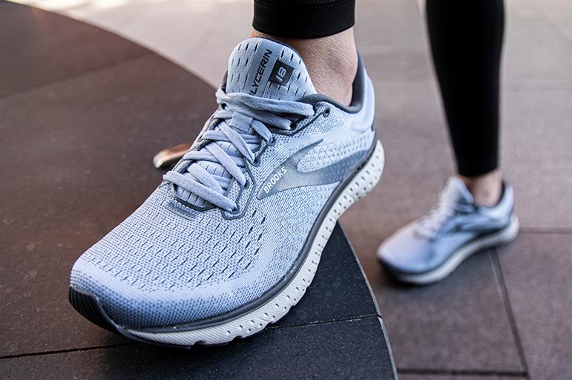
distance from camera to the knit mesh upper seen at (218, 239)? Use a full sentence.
The depth at the knit mesh upper seen at (218, 239) is 23.7 in.
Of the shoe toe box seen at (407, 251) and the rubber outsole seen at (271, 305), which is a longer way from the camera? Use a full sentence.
Of the shoe toe box seen at (407, 251) and the rubber outsole seen at (271, 305), the one with the larger depth is the shoe toe box.
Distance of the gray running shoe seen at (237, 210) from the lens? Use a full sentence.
The camera sees the gray running shoe seen at (237, 210) at a depth of 24.3 in.
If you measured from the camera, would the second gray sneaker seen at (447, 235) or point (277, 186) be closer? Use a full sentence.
Looking at the second gray sneaker seen at (447, 235) and point (277, 186), the camera sits closer to point (277, 186).
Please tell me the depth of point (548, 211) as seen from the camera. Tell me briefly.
The camera's distance to point (548, 211) comes out to 47.6 in.
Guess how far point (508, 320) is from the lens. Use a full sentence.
By my estimate, point (508, 320) is 39.3 in from the camera.
